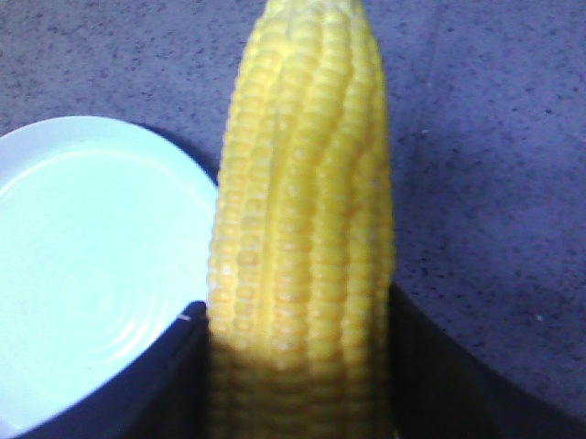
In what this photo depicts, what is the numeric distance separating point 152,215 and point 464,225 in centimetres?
16.0

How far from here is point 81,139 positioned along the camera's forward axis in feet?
0.802

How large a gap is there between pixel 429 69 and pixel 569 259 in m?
0.115

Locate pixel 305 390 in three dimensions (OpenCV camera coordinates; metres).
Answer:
(0.003, 0.036, 0.089)

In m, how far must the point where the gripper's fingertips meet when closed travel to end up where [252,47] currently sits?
0.075

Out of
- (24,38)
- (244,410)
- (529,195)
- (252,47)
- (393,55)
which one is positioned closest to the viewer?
(244,410)

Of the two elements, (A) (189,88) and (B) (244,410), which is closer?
(B) (244,410)

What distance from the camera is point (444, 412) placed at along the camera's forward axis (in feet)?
0.276

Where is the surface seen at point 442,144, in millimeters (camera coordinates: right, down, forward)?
(78, -33, 231)

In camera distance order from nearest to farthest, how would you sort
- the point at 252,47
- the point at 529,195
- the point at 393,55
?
the point at 252,47 < the point at 529,195 < the point at 393,55

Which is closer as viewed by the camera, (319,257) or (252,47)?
(319,257)

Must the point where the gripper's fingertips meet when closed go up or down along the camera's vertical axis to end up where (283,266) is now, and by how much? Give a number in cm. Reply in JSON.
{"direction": "up", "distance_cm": 2.0}

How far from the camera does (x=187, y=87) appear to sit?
25.5 centimetres

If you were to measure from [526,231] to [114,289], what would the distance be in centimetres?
20.8

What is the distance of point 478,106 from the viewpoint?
232 mm

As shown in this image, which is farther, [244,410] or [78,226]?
[78,226]

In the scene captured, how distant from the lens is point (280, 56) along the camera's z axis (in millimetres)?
109

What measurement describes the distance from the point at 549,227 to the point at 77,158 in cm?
24.5

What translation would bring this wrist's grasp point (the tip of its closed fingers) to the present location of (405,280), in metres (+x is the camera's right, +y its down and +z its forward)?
(0.053, 0.003, 0.105)

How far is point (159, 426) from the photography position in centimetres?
7.5

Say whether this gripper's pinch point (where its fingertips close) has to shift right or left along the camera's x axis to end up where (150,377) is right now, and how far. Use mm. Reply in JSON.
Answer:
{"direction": "left", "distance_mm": 27}

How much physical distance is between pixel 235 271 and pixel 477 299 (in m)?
0.159

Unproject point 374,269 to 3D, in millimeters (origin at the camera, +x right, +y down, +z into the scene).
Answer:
(19, 14, 101)

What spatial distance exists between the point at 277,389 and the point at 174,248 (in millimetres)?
166

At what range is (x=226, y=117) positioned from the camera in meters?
0.247

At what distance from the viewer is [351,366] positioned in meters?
0.081

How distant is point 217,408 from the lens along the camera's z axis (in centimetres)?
6.9
